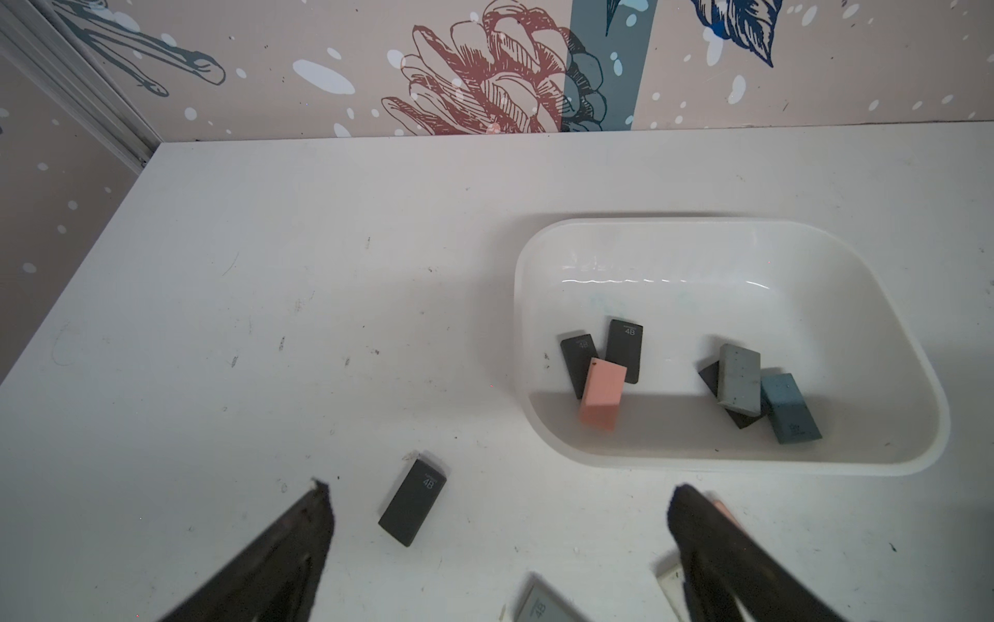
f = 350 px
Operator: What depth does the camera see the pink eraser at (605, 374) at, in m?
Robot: 0.25 meters.
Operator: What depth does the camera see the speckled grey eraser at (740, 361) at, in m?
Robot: 0.26 meters.
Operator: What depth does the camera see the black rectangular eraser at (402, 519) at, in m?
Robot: 0.23 meters.
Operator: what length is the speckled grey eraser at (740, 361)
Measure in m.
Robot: 0.05 meters.
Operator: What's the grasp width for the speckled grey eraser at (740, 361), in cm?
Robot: 3 centimeters.
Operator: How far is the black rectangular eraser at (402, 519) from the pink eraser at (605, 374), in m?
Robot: 0.17 meters.
